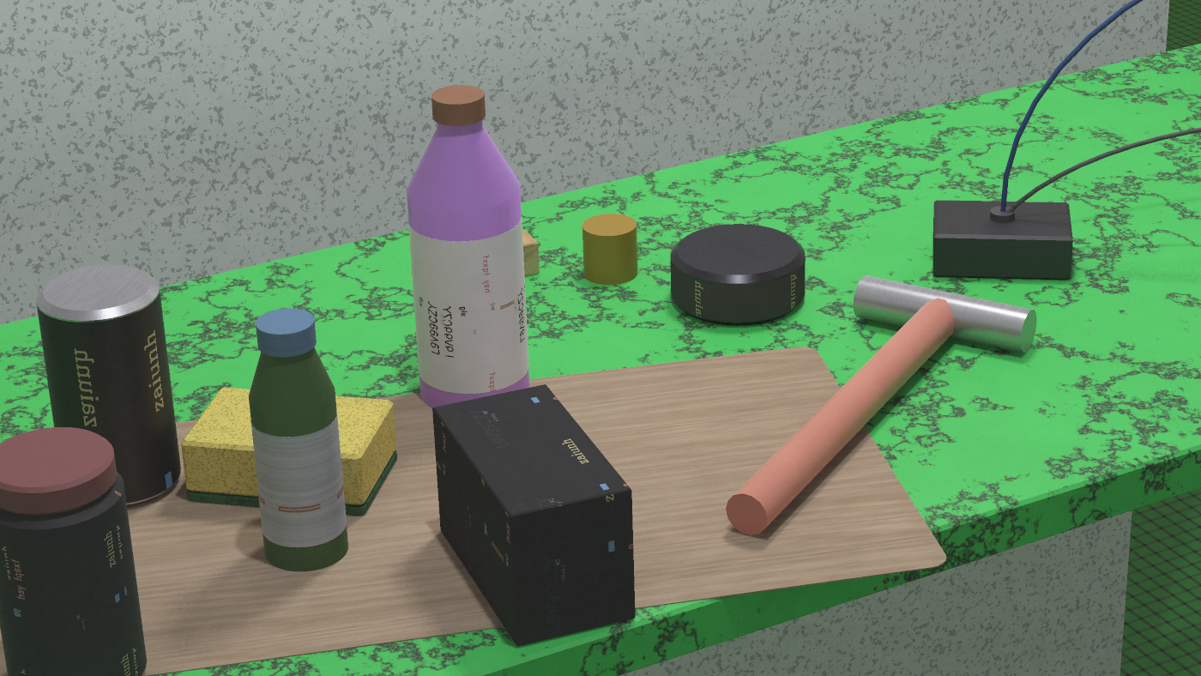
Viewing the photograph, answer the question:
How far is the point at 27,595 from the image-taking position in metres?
1.212

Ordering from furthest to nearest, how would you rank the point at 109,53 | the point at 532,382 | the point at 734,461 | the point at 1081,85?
the point at 1081,85, the point at 109,53, the point at 532,382, the point at 734,461

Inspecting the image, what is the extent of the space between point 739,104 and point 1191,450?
2.285 feet

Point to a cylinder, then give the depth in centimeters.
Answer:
(610, 249), 164.8 centimeters

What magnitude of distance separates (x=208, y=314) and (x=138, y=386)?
252mm

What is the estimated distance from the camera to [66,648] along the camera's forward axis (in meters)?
1.224

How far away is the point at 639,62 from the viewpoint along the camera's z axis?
1997 mm

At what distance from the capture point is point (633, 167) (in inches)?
80.05

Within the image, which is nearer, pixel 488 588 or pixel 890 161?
pixel 488 588

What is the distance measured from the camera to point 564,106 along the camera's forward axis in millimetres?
1981

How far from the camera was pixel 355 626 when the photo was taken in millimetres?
1306

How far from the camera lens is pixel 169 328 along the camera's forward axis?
162.1 centimetres

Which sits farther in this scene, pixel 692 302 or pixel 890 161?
pixel 890 161

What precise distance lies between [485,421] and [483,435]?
0.015m

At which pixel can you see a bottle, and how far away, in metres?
[297, 446], 1.322 metres

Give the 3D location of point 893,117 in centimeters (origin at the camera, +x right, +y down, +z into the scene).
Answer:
(21.7, -16.3, 190.2)

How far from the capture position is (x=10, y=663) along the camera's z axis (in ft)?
4.079

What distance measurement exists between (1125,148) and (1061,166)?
18.7cm

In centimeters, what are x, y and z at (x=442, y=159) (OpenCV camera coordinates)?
(-8.9, -10.1, 144.8)
